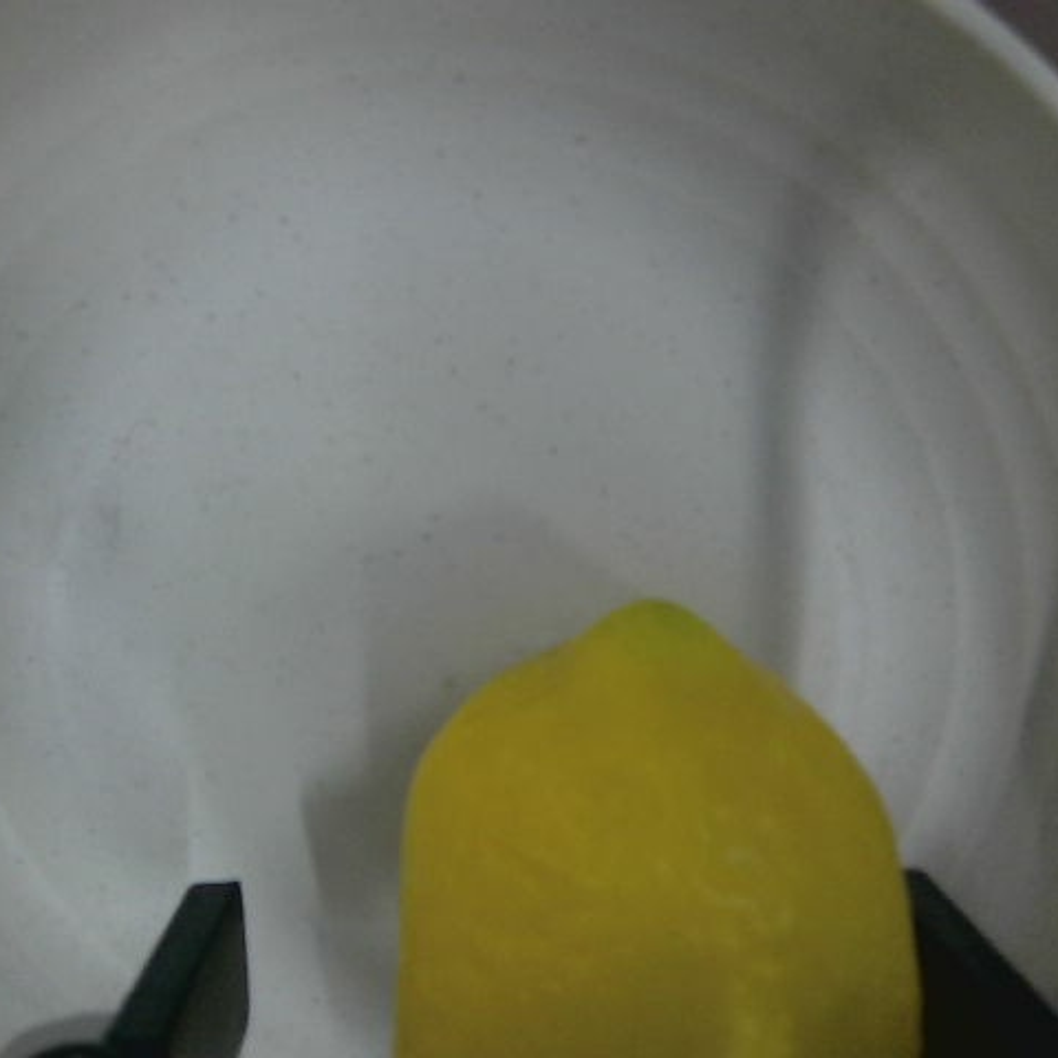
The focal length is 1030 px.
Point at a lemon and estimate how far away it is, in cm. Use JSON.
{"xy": [655, 862], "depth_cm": 9.6}
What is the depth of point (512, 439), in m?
0.140
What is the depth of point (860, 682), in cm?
14.7
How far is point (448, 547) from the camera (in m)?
0.144
